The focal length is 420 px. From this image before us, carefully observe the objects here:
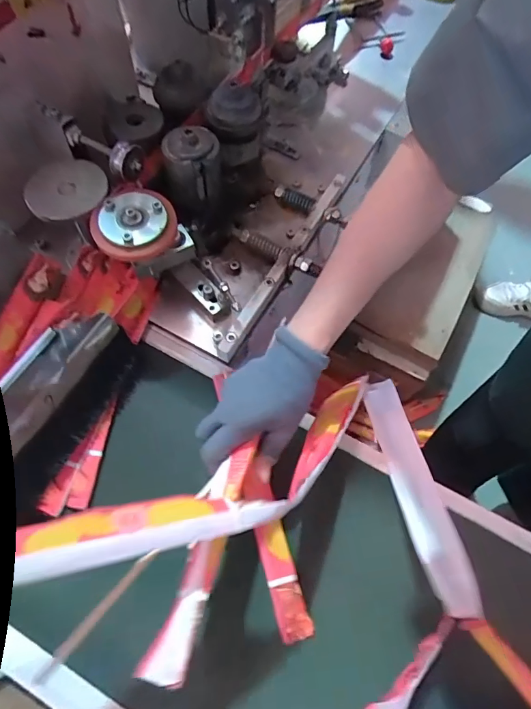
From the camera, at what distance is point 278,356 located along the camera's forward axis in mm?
379

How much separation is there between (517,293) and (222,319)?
41.43 inches

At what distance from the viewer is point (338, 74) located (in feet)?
2.376

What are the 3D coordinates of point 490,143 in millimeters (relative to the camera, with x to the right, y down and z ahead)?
(153, -144, 288)

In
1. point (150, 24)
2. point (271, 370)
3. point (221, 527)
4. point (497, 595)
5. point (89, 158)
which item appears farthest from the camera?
point (150, 24)

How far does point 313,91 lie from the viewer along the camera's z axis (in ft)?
2.293

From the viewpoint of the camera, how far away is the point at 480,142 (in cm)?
28.9

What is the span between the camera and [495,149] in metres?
0.291

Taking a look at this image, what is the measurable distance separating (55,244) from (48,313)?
144 millimetres

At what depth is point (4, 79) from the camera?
45.4 cm

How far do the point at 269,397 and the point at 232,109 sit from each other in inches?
13.23

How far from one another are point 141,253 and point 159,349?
0.131 metres

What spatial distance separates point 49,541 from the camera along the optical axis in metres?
0.252

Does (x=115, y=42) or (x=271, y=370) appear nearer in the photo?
(x=271, y=370)

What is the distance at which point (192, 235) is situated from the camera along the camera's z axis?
1.620 ft

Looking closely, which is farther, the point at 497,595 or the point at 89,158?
the point at 497,595

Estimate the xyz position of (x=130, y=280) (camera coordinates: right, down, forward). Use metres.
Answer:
(-0.161, -0.088, 0.505)

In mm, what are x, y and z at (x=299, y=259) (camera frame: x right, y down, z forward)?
(42, -119, 529)

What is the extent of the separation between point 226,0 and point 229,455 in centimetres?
50.3

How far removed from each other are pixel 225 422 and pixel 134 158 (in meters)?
0.288

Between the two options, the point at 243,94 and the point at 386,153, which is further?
the point at 386,153

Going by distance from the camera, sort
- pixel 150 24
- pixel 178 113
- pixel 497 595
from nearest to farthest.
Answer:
pixel 178 113
pixel 497 595
pixel 150 24

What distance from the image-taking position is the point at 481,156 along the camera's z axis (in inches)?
11.67
